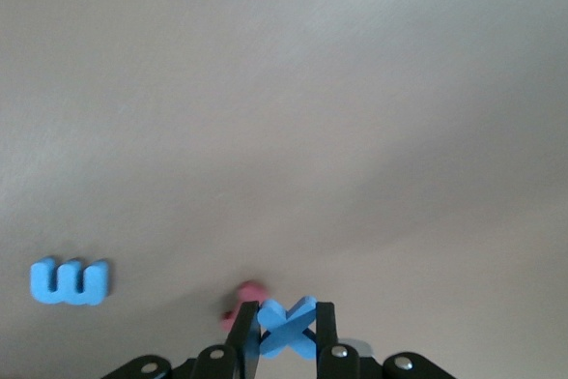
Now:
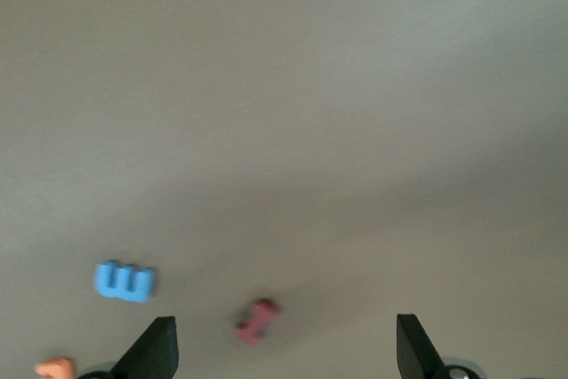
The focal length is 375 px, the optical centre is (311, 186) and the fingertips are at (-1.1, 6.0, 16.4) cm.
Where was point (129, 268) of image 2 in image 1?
[74, 263]
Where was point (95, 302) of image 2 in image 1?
[33, 312]
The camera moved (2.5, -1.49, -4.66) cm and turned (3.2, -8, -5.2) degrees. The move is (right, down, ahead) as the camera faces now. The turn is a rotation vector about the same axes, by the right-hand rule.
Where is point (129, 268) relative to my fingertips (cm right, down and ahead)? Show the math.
Same point in image 1: (74, 263)
Lens distortion: small
With the camera's turn undone = (74, 263) rotated by (-3.2, 8, 5.2) degrees = (133, 260)
Shift in y = 260 - 268 = -8 px, too small to triangulate
Depth ≈ 26.6 cm
Right of the camera = (x - centre x) * depth / focal length = (129 - 311) * 26.6 / 375 = -12.9 cm
Down from the camera = (y - centre y) * depth / focal length = (268 - 186) * 26.6 / 375 = 5.8 cm
From the fingertips = (right, down, depth) - fingertips = (-12.9, 5.8, 26.6) - (-1.1, 6.0, 16.4) = (-11.8, -0.2, 10.2) cm
Would the fingertips close on that exact spot? no
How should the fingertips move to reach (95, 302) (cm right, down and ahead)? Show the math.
Same point in image 1: (33, 312)
Lens distortion: small
With the camera's turn undone = (33, 312) rotated by (-3.2, 8, 5.2) degrees = (93, 302)
Shift in x = 93 - 95 = -2 px, too small to triangulate
Depth ≈ 27.6 cm
Right of the camera ≈ -16.1 cm
Down from the camera ≈ 8.6 cm
From the fingertips = (right, down, depth) - fingertips = (-16.1, 8.6, 27.6) - (-1.1, 6.0, 16.4) = (-15.0, 2.6, 11.2) cm
Would the fingertips close on that exact spot? no
